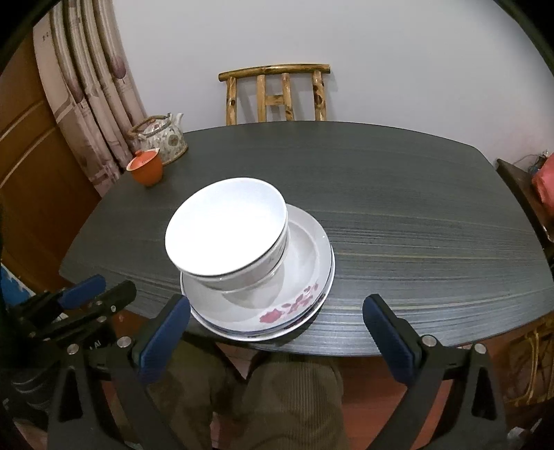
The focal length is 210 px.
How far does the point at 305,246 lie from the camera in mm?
230

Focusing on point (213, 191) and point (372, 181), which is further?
point (372, 181)

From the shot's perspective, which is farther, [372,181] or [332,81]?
[332,81]

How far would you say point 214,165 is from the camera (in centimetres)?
42.2

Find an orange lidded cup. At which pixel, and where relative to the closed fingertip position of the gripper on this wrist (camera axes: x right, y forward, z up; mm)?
(145,170), offset (-276, 240, 171)

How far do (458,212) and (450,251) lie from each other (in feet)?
0.32

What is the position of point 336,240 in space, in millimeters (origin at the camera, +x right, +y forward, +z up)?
(74, 264, -8)

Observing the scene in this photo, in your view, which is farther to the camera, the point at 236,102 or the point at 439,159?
the point at 236,102

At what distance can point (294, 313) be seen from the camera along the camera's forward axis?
176 millimetres

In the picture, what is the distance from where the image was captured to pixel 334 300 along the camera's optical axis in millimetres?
216

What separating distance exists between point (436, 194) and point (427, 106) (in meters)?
0.46

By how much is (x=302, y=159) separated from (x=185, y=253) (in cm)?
31.4

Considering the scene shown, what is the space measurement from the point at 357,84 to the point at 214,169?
20.80 inches

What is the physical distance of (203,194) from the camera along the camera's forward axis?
0.19 metres

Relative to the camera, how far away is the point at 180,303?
3.64 inches

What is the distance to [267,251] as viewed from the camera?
0.14m

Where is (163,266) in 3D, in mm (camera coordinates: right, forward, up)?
(-163, 271, -45)

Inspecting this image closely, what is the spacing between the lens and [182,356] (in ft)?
0.75
